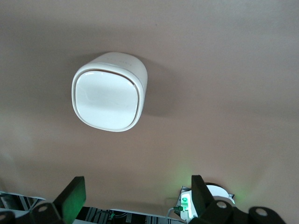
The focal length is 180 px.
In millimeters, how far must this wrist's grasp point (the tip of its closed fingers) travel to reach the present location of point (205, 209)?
70

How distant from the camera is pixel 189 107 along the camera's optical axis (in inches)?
18.31

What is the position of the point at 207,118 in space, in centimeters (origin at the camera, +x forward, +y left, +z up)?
(47.8, -14.9, -1.7)

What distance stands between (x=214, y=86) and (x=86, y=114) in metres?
0.296

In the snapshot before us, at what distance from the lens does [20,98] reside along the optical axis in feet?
1.614

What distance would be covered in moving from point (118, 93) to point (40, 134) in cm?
39.8

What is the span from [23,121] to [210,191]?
0.632 m

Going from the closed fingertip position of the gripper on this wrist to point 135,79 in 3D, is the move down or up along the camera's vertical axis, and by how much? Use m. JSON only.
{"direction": "up", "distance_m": 0.108}

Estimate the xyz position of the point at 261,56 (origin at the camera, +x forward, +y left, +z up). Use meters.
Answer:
(0.387, -0.238, 0.122)

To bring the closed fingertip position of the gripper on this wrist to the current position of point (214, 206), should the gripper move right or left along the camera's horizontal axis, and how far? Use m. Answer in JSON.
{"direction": "right", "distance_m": 0.043}

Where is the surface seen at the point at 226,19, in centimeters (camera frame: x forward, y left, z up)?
(35.7, -15.0, 18.6)

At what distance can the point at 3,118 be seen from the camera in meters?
0.534

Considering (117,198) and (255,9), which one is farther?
(117,198)

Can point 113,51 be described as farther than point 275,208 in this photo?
No

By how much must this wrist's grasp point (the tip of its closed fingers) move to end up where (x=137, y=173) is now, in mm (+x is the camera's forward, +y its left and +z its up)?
(455, 36, -154)

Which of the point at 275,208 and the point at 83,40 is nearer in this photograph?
the point at 83,40

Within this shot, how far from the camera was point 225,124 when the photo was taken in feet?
1.583

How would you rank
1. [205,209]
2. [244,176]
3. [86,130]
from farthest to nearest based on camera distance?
1. [244,176]
2. [86,130]
3. [205,209]

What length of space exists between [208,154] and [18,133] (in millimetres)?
596

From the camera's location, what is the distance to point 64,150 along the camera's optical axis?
1.913ft

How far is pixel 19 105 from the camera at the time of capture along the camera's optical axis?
0.504m

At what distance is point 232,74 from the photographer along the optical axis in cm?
41.2

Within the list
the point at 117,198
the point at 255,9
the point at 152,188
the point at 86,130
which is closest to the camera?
the point at 255,9

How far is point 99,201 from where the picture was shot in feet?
2.350

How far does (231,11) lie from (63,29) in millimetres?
354

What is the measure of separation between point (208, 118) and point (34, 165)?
24.11 inches

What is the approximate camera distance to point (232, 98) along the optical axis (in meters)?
0.443
